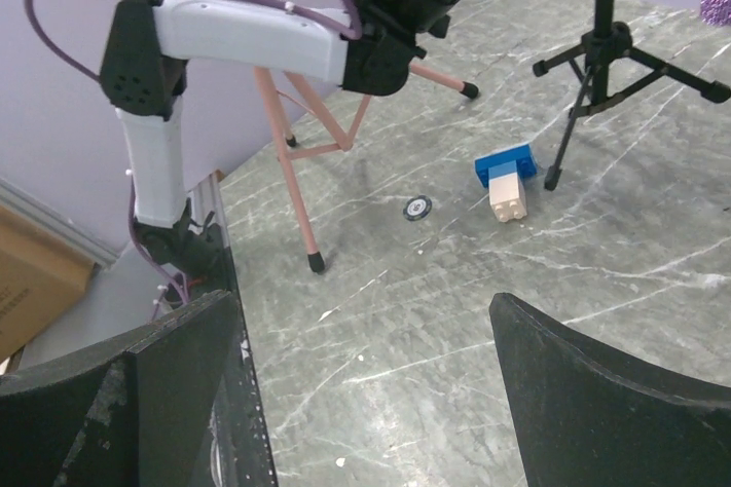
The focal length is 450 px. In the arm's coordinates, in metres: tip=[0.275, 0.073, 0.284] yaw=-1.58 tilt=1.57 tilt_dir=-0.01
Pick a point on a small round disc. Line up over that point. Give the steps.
Small round disc: at (416, 210)
Going straight down, the gripper lands at: (548, 479)
Error right in the picture ≈ -0.089 m
Error up in the picture ≈ 0.329 m
Picture right, in the arm's axes = (cos(yaw), sin(yaw)) = (cos(-1.58), sin(-1.58)) = (-0.009, -1.000)
Picture up, in the arm's axes = (-sin(yaw), cos(yaw)) = (1.000, -0.009)
Move = error right × picture right + error up × picture up = -0.089 × (-0.009, -1.000) + 0.329 × (1.000, -0.009) = (0.330, 0.086) m
New position = tip + move = (0.275, 0.073) + (0.330, 0.086) = (0.605, 0.159) m
Distance to move = √(0.330² + 0.086²) = 0.341 m
Already lined up (within 0.02 m)? 0.341 ≥ 0.02, so no
